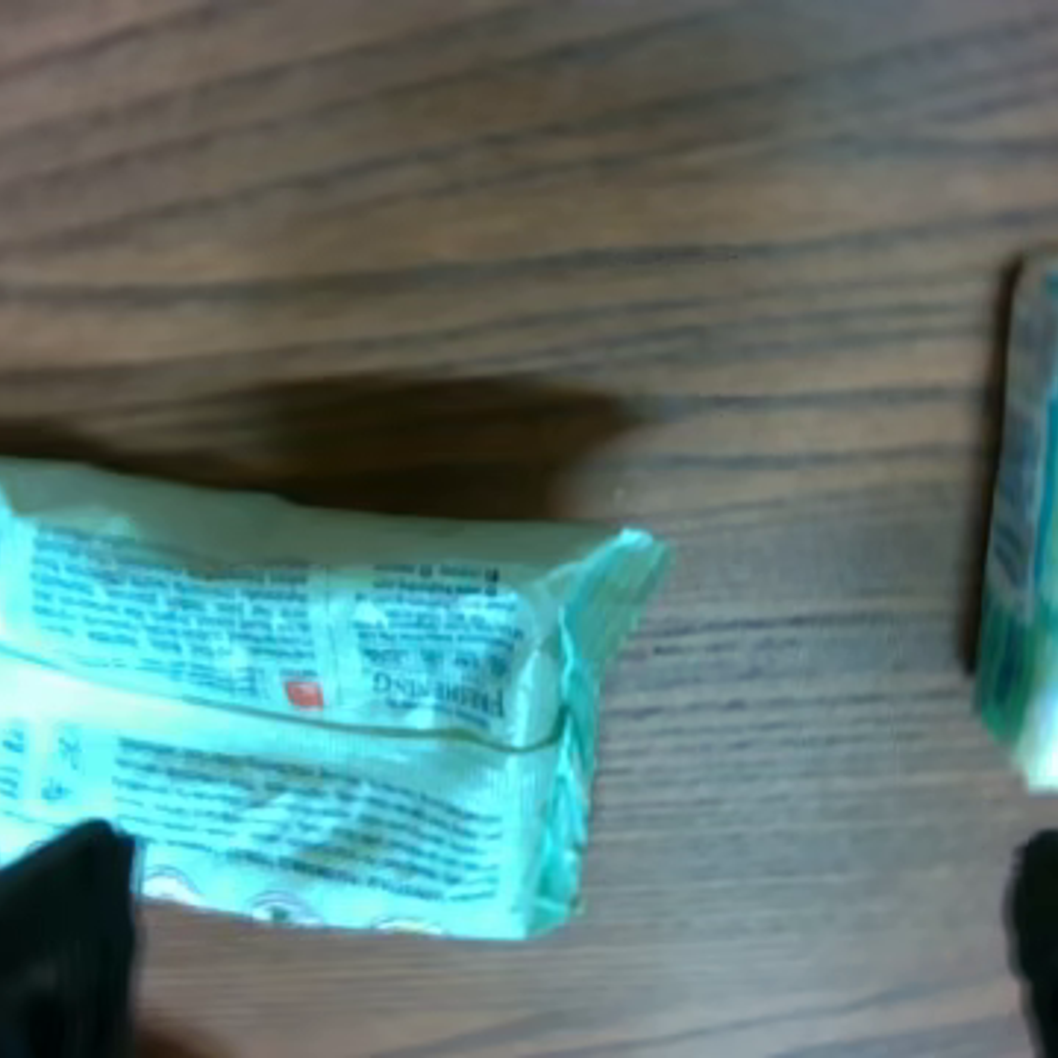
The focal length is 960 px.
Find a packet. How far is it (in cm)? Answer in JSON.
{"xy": [274, 680], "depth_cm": 13.2}
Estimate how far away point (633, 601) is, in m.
0.13
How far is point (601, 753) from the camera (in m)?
0.17
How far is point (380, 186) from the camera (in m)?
0.13
